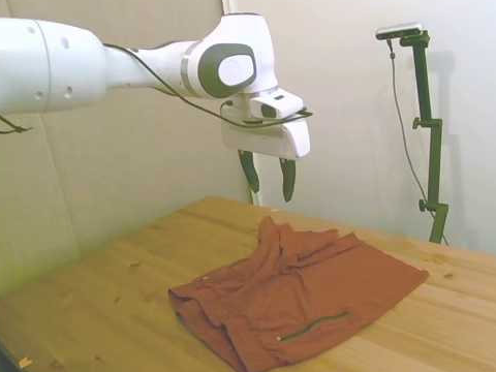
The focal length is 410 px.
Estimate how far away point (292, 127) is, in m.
0.684
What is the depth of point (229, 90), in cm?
63.1
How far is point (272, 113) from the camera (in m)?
0.684
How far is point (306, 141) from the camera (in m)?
0.707
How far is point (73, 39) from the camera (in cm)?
46.1
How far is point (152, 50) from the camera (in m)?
0.675
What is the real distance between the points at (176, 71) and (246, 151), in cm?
22.5
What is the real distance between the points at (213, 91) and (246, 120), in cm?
13.1
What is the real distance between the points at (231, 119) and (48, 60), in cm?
37.9
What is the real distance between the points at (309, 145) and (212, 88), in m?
0.203
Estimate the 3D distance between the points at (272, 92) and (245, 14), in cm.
13.6
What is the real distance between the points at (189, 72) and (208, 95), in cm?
4.4
